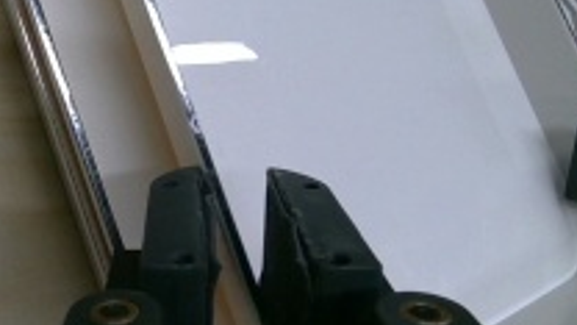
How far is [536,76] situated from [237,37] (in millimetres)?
109

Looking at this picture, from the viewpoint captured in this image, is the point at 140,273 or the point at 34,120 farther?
the point at 34,120

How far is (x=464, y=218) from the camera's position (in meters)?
0.186

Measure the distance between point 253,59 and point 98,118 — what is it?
2.02 inches

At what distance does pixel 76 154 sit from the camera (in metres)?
0.090

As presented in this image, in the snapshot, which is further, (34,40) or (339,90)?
(339,90)

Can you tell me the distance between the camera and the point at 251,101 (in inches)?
5.66

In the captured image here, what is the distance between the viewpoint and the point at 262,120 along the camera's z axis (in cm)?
14.4

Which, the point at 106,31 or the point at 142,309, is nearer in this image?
the point at 142,309

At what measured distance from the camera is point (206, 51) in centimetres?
14.0

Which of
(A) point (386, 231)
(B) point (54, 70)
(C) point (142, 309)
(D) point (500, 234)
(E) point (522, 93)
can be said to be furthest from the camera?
(E) point (522, 93)

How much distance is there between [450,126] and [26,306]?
0.445 feet

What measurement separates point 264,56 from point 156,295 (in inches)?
3.68

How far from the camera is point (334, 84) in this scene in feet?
0.558

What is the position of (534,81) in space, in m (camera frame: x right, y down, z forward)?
(0.078, -0.026, 0.212)

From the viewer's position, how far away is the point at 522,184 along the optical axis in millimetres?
202

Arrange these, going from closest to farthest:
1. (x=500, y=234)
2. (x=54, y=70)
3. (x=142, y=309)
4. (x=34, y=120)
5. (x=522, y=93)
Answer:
1. (x=142, y=309)
2. (x=54, y=70)
3. (x=34, y=120)
4. (x=500, y=234)
5. (x=522, y=93)

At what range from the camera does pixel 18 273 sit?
0.108m

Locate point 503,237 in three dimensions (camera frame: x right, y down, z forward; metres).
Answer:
(0.063, 0.023, 0.192)

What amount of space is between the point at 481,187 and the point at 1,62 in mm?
141

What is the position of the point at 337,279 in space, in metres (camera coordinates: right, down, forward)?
(0.006, 0.014, 0.075)

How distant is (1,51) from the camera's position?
0.400 feet
